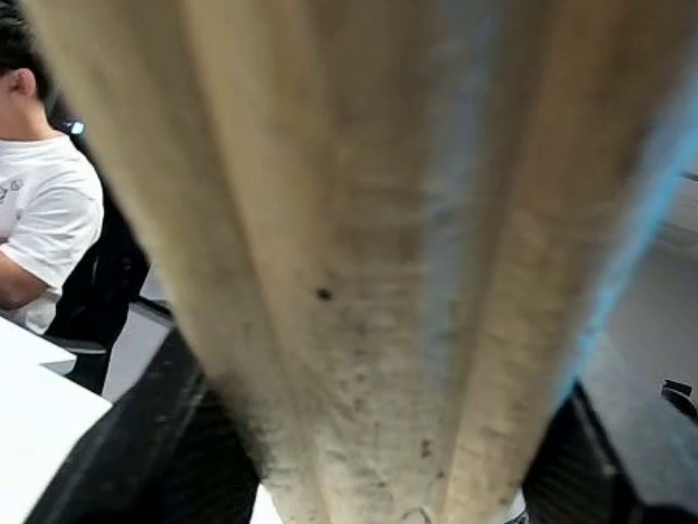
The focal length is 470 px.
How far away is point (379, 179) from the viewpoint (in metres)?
0.04

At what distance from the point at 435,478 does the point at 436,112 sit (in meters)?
0.05

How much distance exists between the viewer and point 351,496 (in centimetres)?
7.0

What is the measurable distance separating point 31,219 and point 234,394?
1195 mm

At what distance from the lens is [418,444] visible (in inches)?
2.35

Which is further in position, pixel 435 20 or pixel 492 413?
pixel 492 413

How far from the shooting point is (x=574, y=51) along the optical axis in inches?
1.36

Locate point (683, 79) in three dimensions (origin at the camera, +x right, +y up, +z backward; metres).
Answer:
(0.026, 0.014, -0.035)

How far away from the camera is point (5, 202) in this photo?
1.05m

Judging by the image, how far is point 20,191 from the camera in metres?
1.06

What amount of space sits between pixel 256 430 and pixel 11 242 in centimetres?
119.0

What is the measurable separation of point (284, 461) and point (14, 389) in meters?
0.76

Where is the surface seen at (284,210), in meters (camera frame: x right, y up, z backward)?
(-0.006, 0.005, -0.042)

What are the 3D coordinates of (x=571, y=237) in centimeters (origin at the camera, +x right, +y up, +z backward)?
(2.1, 0.2, -4.3)

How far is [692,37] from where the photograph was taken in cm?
3.4

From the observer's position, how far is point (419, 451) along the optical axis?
0.199ft

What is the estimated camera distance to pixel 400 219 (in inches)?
1.61

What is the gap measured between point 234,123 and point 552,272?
0.105 ft

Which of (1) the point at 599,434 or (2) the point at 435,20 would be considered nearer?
(2) the point at 435,20
